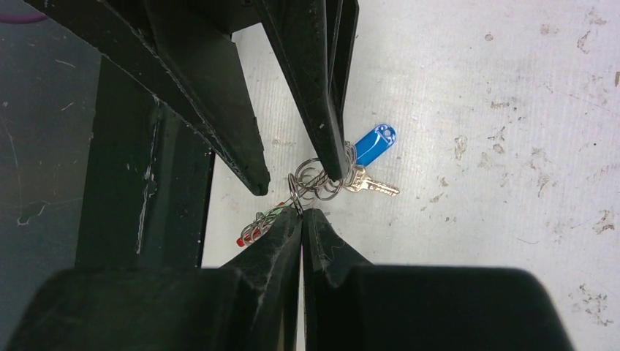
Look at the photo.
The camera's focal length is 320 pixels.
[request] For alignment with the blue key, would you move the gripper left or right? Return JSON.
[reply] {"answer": "right"}
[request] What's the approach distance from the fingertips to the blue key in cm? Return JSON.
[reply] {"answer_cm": 12.6}
